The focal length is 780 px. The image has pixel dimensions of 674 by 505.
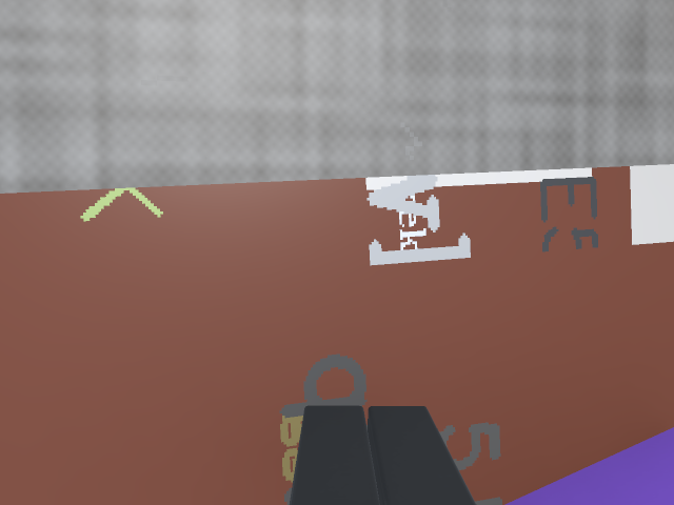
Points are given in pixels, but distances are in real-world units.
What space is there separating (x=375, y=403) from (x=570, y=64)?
2.70 inches

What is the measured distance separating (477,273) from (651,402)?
0.044 meters

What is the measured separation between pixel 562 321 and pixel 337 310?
0.043 meters

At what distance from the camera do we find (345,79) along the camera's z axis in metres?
0.125

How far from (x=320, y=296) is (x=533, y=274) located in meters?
0.039

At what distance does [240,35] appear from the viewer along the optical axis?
12.0 centimetres

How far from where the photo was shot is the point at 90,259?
0.114 metres

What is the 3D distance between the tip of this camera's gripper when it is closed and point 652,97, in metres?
0.085

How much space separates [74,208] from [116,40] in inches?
1.01

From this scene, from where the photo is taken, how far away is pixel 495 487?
0.450ft

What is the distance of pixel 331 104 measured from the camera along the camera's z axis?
4.92 inches

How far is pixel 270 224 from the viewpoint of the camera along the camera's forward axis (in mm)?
122

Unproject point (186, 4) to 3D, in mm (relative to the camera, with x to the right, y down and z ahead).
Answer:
(-23, -38, 117)

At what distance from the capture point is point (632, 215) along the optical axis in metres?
0.143

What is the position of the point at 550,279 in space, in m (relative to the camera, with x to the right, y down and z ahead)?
(0.038, 0.005, 0.138)

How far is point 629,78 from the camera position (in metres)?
0.142

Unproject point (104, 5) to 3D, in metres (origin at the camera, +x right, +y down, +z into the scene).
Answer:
(-0.034, -0.036, 0.114)

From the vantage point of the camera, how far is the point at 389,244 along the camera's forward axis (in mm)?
129
